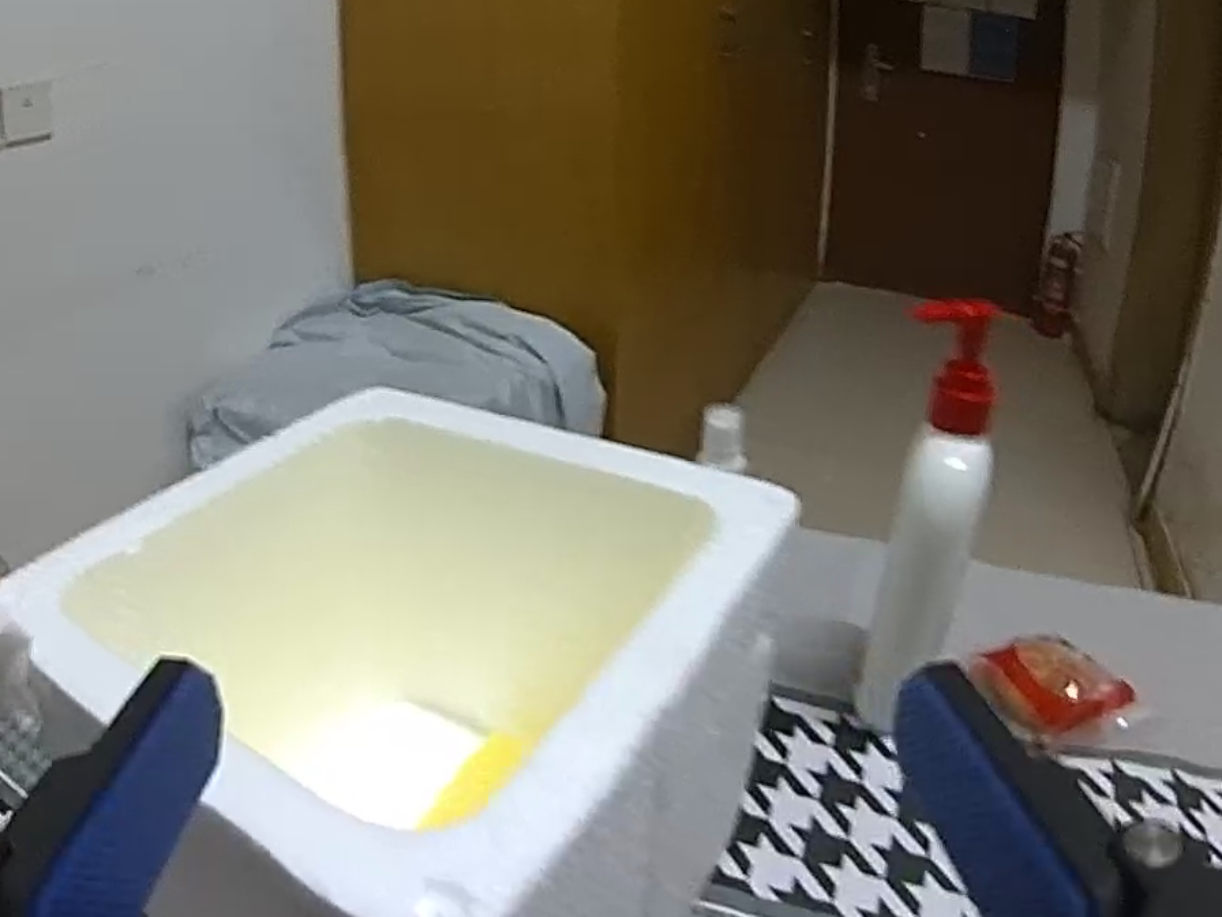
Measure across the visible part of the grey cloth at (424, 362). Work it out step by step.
Physical size ≈ 66.5 cm
Edges: (214, 381), (589, 348)
Size in the image = √((589 - 214)² + (381 - 348)²) = 376 px
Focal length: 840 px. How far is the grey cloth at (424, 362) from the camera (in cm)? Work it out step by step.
Depth = focal length × physical size / size in the image = 840 × 66.5 / 376 = 148.6 cm
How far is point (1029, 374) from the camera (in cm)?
277.4
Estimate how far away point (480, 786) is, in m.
0.292
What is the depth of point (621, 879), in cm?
16.9
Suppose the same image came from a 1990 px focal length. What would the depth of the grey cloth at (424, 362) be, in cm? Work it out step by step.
Depth = focal length × physical size / size in the image = 1990 × 66.5 / 376 = 352.0 cm
